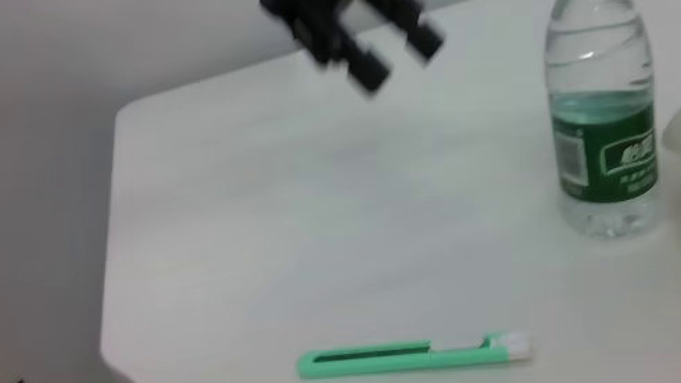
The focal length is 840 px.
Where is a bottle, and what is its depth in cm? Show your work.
Position in the image: (598, 58)
Endpoints: (547, 84), (654, 80)
Size in the image = sqrt((654 - 547)^2 + (84 - 80)^2) = 107 px
Real size: about 5.8 cm
Depth = focal length * real size / size in the image = 840 * 5.8 / 107 = 45.5 cm
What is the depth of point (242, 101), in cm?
79.5
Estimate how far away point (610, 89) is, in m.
0.454
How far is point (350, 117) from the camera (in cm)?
72.0
